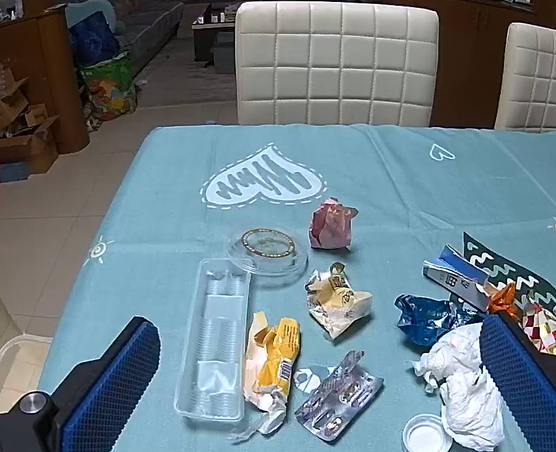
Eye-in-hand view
Q: From where this photo was taken, how far away is the point at (291,22)?
A: 67.2cm
Q: How far from the camera would you say the yellow wrapper at (274,357) is?
A: 31.6cm
Q: Let me know the depth of the teal tablecloth at (385,165).
A: 57.7cm
Q: How much more distant from the viewpoint is the point at (253,116) than the blister pack at (337,396)?
A: 45.8cm
Q: Given the point at (213,407) and the point at (178,272), return the one farther from the camera.
A: the point at (178,272)
Q: The point at (529,219) is how far from the camera?
A: 47.2cm
Q: What's the distance from my viewpoint to the point at (116,210)?
A: 50.7cm
Q: Tell me the distance from the camera to the point at (216,245).
A: 45.2cm
